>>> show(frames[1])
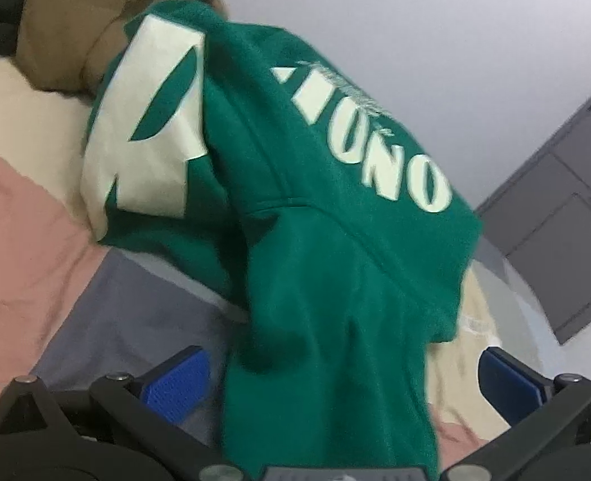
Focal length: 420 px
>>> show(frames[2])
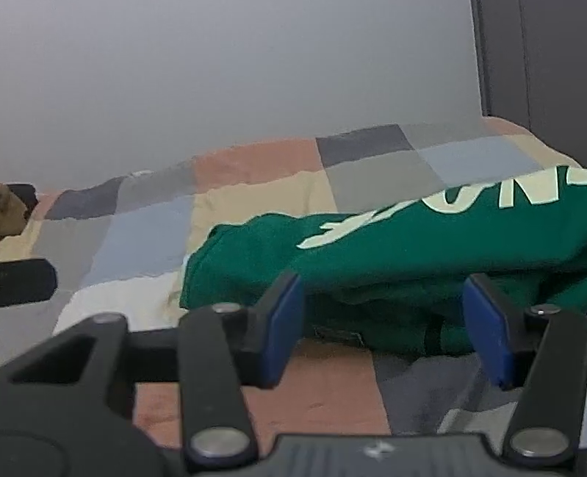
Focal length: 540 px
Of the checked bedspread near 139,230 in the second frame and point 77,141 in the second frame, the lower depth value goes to the checked bedspread near 139,230 in the second frame.
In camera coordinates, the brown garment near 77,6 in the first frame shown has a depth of 0.324m.
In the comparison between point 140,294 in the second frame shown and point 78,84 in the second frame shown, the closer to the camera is point 140,294 in the second frame shown.
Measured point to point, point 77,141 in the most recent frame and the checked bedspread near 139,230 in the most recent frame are 1.335m apart.
